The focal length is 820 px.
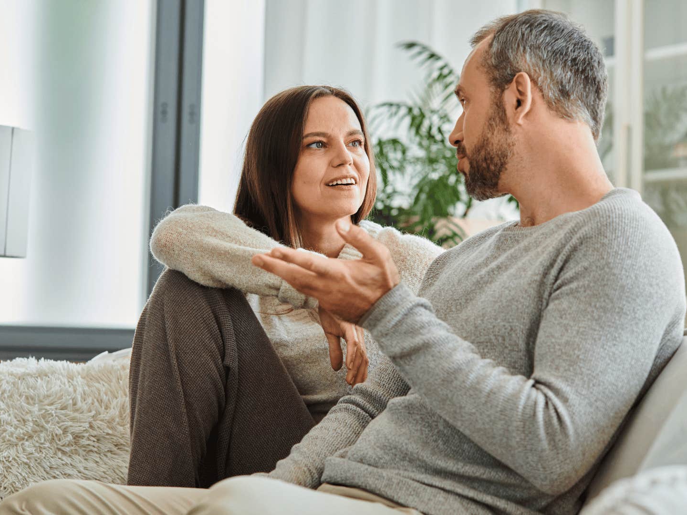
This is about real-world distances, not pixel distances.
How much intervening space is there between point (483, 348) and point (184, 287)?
67 cm

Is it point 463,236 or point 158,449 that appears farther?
point 463,236

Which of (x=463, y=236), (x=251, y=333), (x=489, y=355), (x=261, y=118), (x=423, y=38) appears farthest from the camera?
(x=423, y=38)

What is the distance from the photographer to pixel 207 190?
128 inches

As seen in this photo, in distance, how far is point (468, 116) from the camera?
1279 mm

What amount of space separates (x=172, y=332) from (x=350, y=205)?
0.52 metres

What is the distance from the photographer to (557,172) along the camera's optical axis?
1.20 meters

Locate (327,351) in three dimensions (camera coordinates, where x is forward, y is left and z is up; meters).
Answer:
(1.63, 0.03, -0.19)

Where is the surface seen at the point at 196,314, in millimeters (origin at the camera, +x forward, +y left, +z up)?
(1481, 265, -103)

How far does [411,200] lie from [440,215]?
274mm

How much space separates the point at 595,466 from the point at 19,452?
1.16 meters

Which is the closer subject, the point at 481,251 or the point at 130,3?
the point at 481,251

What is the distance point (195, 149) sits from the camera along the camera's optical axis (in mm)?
3235

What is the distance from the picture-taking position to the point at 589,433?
0.90m

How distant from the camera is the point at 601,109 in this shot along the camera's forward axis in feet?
4.12

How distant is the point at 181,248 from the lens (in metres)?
1.54

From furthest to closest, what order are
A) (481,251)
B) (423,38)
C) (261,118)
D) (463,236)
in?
(423,38)
(463,236)
(261,118)
(481,251)

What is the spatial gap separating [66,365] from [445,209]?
146 centimetres

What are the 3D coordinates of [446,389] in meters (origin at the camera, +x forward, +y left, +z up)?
(0.93, -0.12, -0.15)

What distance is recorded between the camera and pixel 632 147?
3207mm

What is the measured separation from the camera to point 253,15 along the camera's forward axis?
331 centimetres

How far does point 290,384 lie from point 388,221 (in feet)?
5.18
